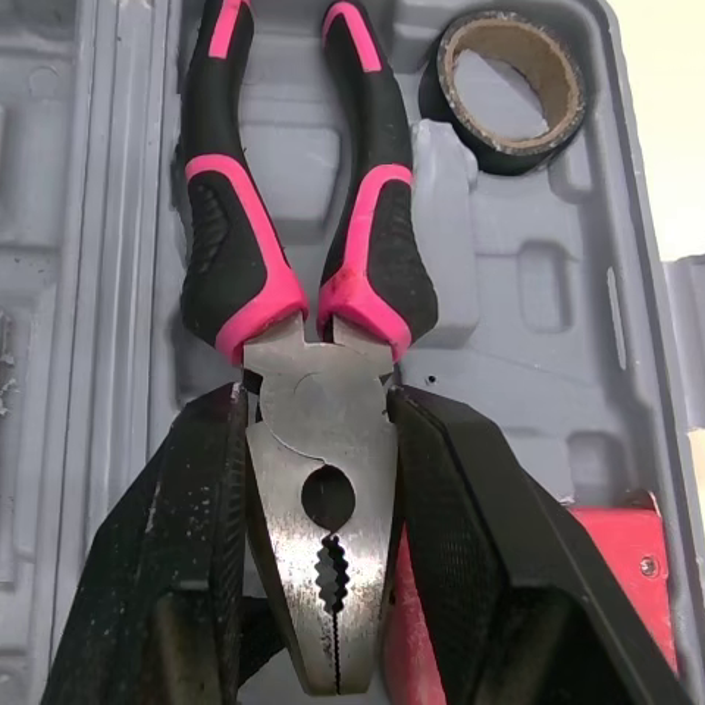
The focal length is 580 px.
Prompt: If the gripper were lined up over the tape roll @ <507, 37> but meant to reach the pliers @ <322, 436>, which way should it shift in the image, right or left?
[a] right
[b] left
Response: [b] left

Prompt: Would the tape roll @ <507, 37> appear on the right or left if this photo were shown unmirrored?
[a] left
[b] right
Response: [b] right

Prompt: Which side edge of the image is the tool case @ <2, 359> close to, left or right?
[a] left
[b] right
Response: [a] left

